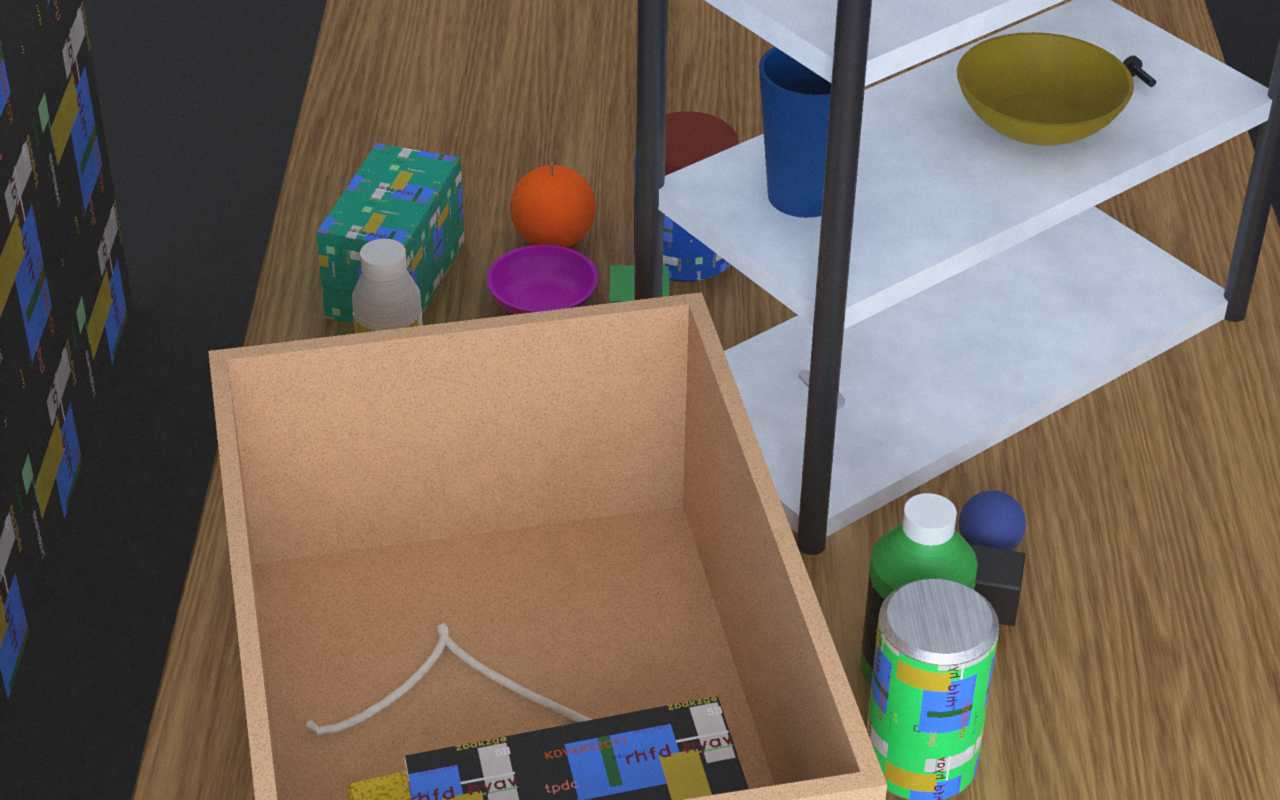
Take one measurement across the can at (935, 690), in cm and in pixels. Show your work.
True size ≈ 6.4 cm
Edge pixels: (872, 682), (987, 698)
Apparent size = √((987 − 872)² + (698 − 682)²) = 116 px
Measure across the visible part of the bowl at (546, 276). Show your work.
True size ≈ 8.0 cm
Edge pixels: (488, 284), (596, 271)
Apparent size = √((596 − 488)² + (284 − 271)²) = 109 px
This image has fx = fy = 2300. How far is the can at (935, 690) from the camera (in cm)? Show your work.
Depth = focal length × true size ÷ apparent size = 2300 × 6.4 ÷ 116 = 126.9 cm
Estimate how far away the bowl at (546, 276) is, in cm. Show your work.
Depth = focal length × true size ÷ apparent size = 2300 × 8.0 ÷ 109 = 168.8 cm
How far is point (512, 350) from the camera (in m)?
1.40
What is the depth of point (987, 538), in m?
1.45
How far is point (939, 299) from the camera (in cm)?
166.2
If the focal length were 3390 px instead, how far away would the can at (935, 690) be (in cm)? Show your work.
Depth = focal length × true size ÷ apparent size = 3390 × 6.4 ÷ 116 = 187.0 cm
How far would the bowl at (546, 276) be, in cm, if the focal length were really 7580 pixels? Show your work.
Depth = focal length × true size ÷ apparent size = 7580 × 8.0 ÷ 109 = 556.3 cm
